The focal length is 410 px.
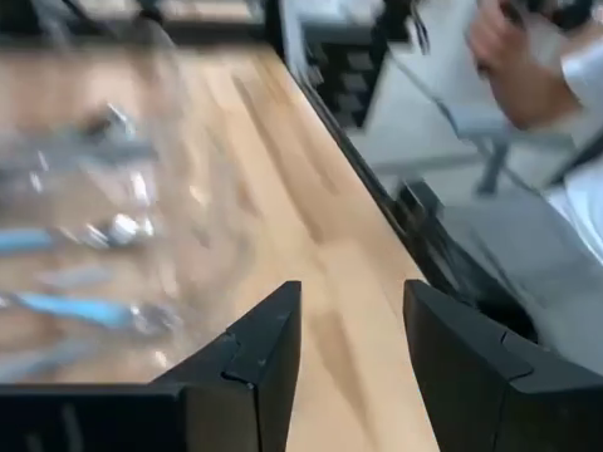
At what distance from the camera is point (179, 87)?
56.6 centimetres

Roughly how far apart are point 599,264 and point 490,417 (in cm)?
71.2

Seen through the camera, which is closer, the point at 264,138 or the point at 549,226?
the point at 264,138

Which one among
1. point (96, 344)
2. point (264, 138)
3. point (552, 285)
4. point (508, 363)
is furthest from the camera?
point (552, 285)

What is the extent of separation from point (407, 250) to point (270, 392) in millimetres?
376

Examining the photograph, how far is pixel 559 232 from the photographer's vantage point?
0.661m

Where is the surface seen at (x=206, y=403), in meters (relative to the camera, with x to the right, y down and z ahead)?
(-0.009, 0.017, 0.040)

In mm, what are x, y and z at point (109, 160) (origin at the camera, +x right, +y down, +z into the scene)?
(-205, -71, 445)

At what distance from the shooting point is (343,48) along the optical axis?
2.434 feet

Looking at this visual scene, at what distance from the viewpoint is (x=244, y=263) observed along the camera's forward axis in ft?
1.247

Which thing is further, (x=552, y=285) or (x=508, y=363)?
(x=552, y=285)

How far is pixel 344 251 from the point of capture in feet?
1.346

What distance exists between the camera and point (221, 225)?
1.338 feet

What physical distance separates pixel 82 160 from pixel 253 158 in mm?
181

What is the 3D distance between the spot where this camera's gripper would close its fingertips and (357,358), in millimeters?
242

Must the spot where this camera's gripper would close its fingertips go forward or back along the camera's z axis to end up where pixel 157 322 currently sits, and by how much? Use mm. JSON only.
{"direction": "forward", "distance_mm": 218}

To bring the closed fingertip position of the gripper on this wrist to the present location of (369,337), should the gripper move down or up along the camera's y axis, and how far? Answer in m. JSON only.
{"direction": "down", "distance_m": 0.076}

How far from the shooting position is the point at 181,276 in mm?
360

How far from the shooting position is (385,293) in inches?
15.07

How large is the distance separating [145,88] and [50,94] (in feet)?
0.358

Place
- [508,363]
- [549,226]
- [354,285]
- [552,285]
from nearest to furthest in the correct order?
[508,363] → [354,285] → [552,285] → [549,226]

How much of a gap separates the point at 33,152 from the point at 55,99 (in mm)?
102

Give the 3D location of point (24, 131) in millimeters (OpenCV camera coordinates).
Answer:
(-301, -103, 453)

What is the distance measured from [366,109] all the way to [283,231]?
0.522 m

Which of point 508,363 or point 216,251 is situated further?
point 216,251

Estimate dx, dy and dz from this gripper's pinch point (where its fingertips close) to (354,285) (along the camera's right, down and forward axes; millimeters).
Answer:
(36, 37, 274)

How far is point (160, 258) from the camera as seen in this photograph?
370mm
